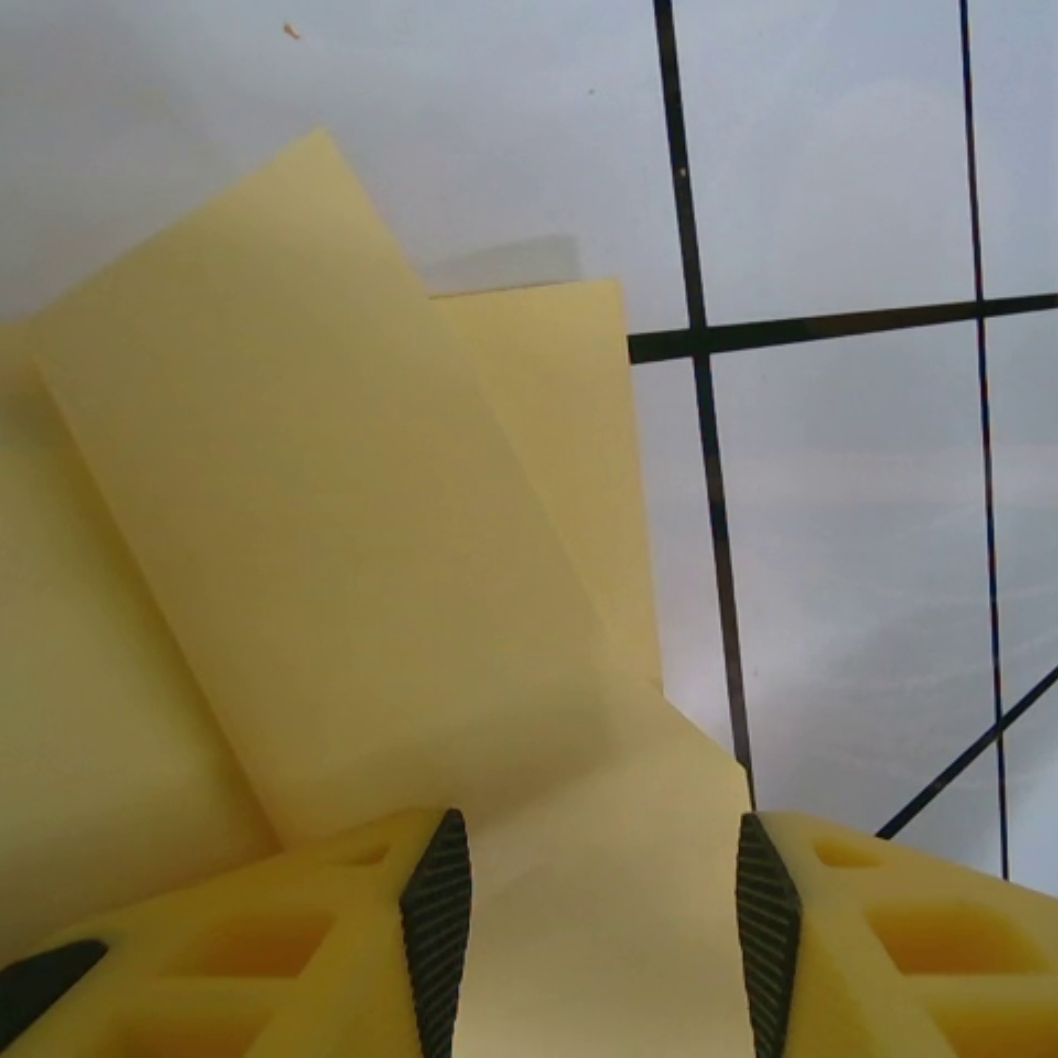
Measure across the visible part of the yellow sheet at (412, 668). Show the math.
Physical size ≈ 4.3 cm
Opposite edges: (249, 775), (572, 565)
Apparent size = √((572 − 249)² + (775 − 565)²) = 385 px
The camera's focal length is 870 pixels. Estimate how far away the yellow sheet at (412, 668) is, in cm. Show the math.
Depth = focal length × physical size / apparent size = 870 × 4.3 / 385 = 9.7 cm
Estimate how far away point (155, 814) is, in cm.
7.8
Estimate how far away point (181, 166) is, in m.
0.077
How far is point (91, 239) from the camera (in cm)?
7.2
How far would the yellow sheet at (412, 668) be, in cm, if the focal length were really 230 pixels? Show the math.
Depth = focal length × physical size / apparent size = 230 × 4.3 / 385 = 2.6 cm
